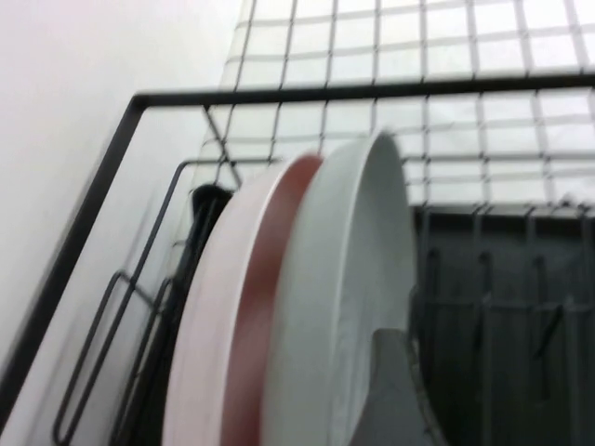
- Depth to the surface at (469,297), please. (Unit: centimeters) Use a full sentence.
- The camera is separated from the surface at (469,297) by 35.1 cm.
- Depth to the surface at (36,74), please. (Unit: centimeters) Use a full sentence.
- The camera is separated from the surface at (36,74) by 24.5 cm.
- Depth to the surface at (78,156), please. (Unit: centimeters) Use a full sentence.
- The camera is separated from the surface at (78,156) by 27.4 cm.
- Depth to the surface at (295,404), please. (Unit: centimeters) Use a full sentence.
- The camera is separated from the surface at (295,404) by 13.0 cm.
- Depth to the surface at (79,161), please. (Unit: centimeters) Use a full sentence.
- The camera is separated from the surface at (79,161) by 27.4 cm.
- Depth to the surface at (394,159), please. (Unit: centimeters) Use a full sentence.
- The camera is separated from the surface at (394,159) by 22.6 cm.
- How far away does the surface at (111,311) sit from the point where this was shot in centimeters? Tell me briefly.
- The camera depth at the surface at (111,311) is 29.9 cm.
